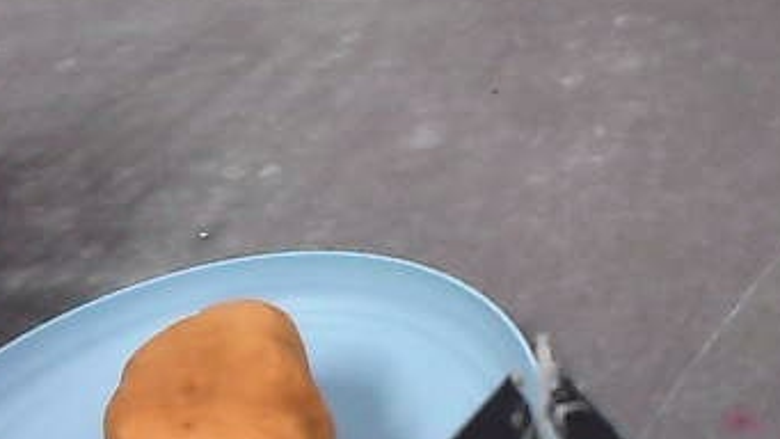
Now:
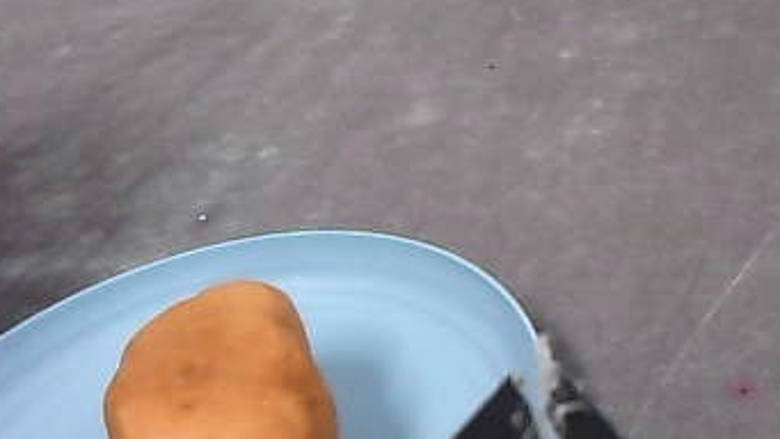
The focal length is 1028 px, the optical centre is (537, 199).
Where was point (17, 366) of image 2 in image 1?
[15, 379]
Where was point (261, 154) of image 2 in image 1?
[262, 172]
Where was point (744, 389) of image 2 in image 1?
[741, 420]
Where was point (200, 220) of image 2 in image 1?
[201, 237]
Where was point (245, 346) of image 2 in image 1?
[246, 365]
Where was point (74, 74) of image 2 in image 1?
[77, 87]
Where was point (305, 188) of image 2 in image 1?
[306, 208]
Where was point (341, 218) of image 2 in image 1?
[342, 238]
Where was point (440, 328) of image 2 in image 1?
[439, 351]
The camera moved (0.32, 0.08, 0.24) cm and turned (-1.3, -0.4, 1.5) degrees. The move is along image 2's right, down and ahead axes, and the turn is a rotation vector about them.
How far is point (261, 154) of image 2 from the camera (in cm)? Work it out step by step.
In image 1: (262, 172)
Lens distortion: small
Without the rotation = (262, 172) rotated by (1.3, 0.4, -1.5) degrees = (269, 156)
Shift in x = 269 - 261 = 8 px, too small to triangulate
Depth ~ 48.7 cm
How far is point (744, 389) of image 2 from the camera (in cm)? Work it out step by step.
In image 1: (741, 420)
Lens distortion: small
Without the rotation = (741, 420) rotated by (1.3, 0.4, -1.5) degrees = (753, 391)
Shift in x = 753 - 744 = 9 px, too small to triangulate
Depth ~ 30.7 cm
